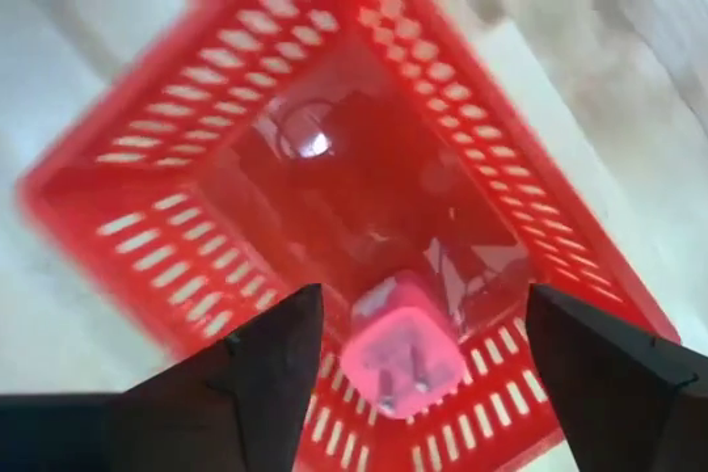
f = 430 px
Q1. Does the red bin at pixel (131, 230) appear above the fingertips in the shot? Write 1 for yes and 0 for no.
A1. 1.

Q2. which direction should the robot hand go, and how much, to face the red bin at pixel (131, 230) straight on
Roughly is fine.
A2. Move 9 centimeters left and 1 centimeter up.

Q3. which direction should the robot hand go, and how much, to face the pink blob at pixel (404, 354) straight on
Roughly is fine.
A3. Move 1 centimeter left and 3 centimeters down.

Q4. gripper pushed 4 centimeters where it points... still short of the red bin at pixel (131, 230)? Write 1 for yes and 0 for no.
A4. 0

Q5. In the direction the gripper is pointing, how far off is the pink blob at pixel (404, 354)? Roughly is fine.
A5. 2 centimeters or so.

